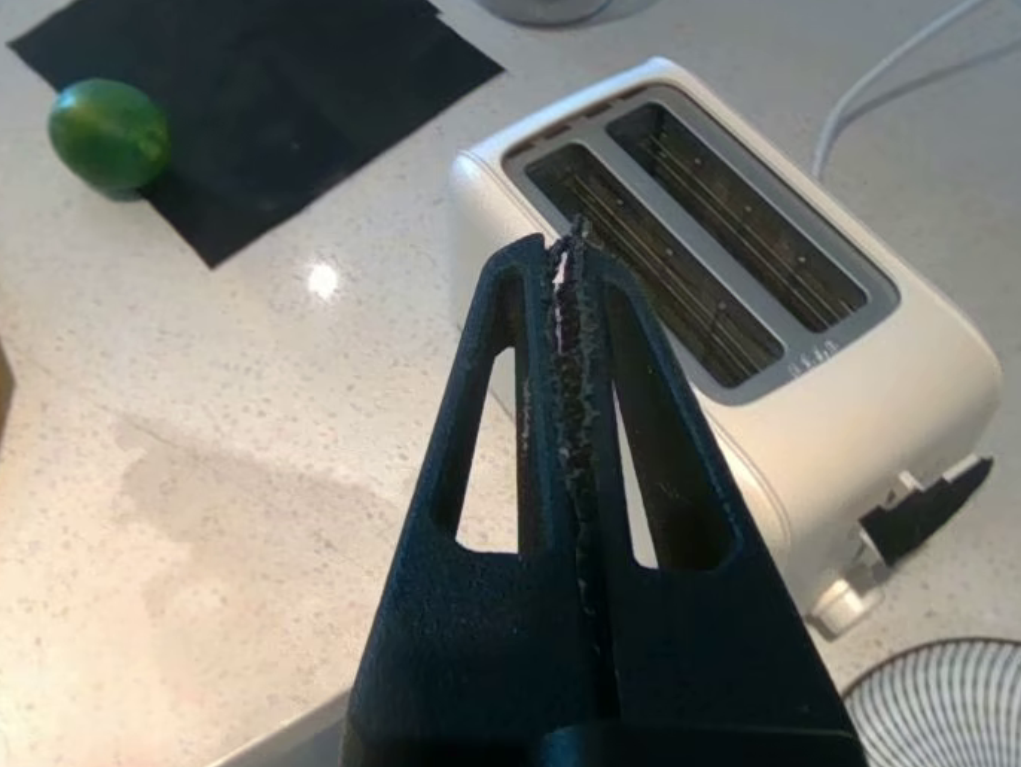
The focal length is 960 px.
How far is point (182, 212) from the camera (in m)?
0.61
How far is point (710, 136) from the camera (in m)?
0.41
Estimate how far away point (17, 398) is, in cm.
53.8
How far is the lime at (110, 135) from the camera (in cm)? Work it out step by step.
Physical size ~ 7.0 cm
Edges: (49, 135), (168, 135)
Size in pixels = 168 - 49 = 119 px
Distance = focal length * physical size / size in pixels = 960 * 7.0 / 119 = 56.5 cm
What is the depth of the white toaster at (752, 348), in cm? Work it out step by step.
Physical size ~ 23.1 cm
Edges: (497, 134), (950, 515)
Size in pixels = sqrt((950 - 497)**2 + (515 - 134)**2) = 592 px
Distance = focal length * physical size / size in pixels = 960 * 23.1 / 592 = 37.5 cm
